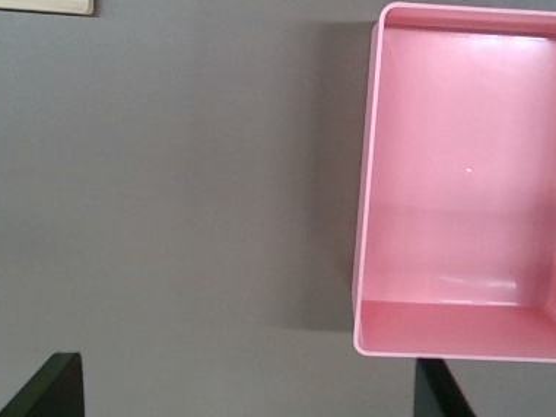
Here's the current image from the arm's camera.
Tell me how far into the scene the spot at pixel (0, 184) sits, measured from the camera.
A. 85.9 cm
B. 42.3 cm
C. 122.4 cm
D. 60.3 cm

D. 60.3 cm

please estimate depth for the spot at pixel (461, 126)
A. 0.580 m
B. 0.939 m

A. 0.580 m

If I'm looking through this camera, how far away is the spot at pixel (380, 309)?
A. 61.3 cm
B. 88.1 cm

A. 61.3 cm

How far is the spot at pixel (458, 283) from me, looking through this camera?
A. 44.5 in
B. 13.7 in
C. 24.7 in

C. 24.7 in

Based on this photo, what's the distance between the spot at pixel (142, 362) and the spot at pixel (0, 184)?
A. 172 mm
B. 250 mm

B. 250 mm

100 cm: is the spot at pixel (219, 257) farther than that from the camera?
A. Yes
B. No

B. No

